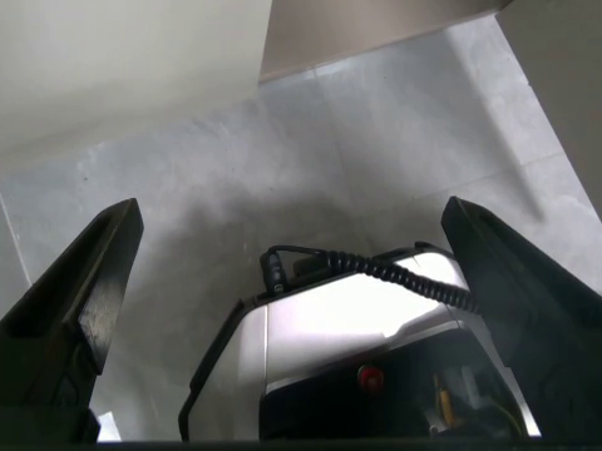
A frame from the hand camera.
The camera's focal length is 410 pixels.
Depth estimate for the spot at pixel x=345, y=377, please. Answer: 476mm.
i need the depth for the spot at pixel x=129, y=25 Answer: 262mm.
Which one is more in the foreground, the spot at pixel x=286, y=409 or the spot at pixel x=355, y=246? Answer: The spot at pixel x=286, y=409.
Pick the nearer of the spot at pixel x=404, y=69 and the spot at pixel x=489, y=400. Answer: The spot at pixel x=489, y=400.
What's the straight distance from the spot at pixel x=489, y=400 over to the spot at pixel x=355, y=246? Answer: 306mm.
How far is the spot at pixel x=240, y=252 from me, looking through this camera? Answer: 687mm.
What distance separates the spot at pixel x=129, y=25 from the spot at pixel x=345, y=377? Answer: 415mm.
